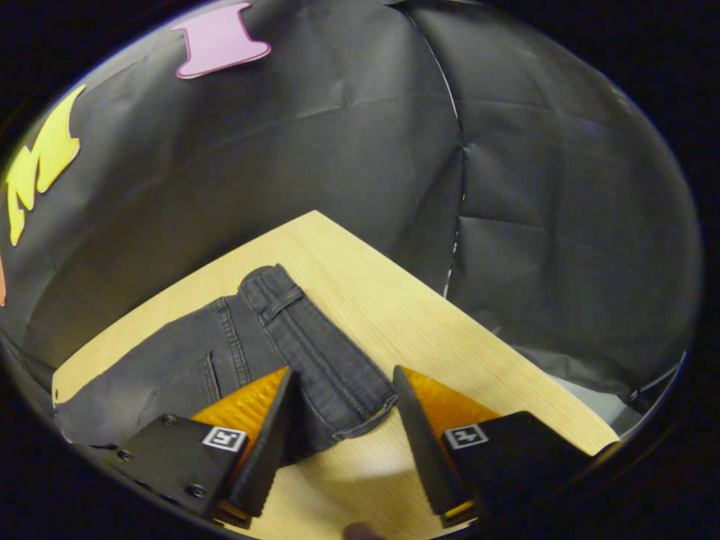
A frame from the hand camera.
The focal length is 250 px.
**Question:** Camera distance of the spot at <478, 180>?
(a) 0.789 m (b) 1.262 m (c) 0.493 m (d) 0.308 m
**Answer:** (c) 0.493 m

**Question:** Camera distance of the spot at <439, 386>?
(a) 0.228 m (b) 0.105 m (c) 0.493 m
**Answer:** (b) 0.105 m

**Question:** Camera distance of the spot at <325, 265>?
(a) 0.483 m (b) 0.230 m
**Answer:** (b) 0.230 m

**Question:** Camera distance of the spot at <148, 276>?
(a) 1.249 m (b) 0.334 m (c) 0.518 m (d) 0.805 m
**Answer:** (b) 0.334 m

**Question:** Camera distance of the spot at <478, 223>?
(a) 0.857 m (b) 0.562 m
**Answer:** (b) 0.562 m

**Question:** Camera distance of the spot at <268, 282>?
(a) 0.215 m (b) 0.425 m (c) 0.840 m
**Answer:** (a) 0.215 m

